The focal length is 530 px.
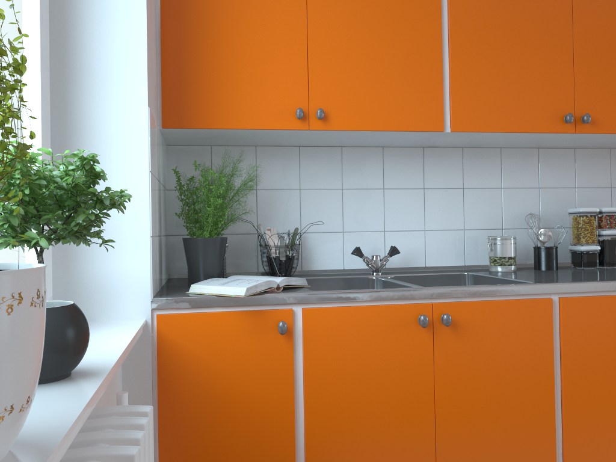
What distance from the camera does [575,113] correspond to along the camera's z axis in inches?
82.5

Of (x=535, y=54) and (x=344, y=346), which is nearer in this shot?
(x=344, y=346)

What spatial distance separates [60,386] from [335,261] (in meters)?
1.55

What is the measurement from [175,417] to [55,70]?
1.04 meters

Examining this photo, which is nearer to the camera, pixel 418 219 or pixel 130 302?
pixel 130 302

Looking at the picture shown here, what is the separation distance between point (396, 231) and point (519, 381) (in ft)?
2.76

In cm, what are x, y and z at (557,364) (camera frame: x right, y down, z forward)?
(87, 45, 174)

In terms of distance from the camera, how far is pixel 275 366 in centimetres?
158

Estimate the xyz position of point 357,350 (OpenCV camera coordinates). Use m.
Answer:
(0.20, 0.38, 1.62)

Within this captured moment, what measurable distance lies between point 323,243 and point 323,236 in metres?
0.03

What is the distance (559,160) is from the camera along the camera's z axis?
97.6 inches

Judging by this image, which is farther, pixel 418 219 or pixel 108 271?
pixel 418 219

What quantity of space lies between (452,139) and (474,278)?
57 cm

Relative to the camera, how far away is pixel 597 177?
251 centimetres

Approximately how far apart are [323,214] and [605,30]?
1.34 m

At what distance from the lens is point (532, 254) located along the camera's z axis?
2.45m

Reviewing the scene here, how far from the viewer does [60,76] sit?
150 cm

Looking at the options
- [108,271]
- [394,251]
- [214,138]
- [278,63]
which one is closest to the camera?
[108,271]

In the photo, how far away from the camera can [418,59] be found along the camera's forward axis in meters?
2.00

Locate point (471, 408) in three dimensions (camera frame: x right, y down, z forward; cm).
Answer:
(56, 58, 167)

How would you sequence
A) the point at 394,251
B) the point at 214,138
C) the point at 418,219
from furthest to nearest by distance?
the point at 418,219, the point at 394,251, the point at 214,138

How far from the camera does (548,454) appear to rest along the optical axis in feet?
5.63

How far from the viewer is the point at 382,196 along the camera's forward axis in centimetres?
234
